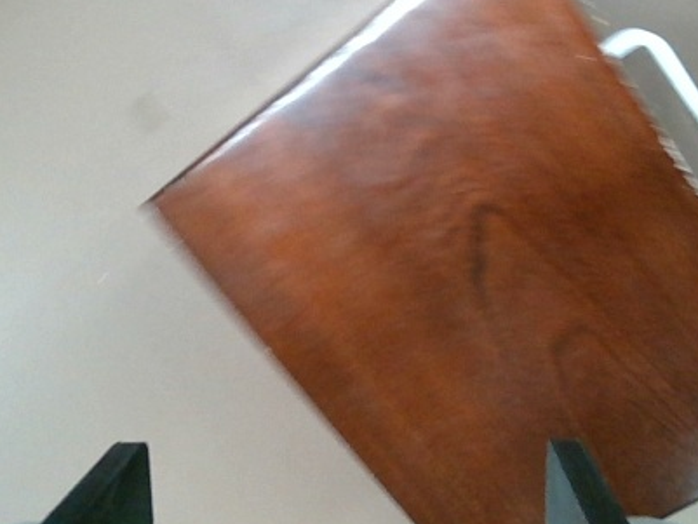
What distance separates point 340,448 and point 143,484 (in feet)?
1.768

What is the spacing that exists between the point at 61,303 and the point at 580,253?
0.511m

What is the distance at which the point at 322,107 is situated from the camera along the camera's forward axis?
1.175 feet

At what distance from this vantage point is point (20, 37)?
0.590 meters

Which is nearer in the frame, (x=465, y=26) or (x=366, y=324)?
(x=465, y=26)

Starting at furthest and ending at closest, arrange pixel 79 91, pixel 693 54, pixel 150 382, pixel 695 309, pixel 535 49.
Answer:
pixel 150 382 > pixel 79 91 > pixel 693 54 > pixel 695 309 > pixel 535 49

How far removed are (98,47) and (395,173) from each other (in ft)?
1.156

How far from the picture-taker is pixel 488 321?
0.384 m

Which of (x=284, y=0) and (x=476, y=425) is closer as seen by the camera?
(x=476, y=425)

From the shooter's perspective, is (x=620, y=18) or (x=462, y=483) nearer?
(x=462, y=483)

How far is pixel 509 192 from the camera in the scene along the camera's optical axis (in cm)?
35.7

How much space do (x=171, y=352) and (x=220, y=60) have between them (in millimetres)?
285

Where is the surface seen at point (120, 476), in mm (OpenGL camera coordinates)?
(-46, -43, -143)

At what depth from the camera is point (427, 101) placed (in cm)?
34.8

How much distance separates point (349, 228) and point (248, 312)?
0.082 metres

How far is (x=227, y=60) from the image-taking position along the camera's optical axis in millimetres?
568

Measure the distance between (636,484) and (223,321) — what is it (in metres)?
0.390

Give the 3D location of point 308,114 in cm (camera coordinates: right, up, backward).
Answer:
(-2.1, 8.0, -36.1)

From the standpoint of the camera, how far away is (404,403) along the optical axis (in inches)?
16.19

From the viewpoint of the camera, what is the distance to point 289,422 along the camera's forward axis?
26.66 inches

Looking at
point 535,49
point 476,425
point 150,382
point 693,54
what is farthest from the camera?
point 150,382

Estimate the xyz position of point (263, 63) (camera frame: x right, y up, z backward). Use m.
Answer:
(-0.072, 0.168, -0.564)

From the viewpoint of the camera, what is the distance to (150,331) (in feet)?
2.190
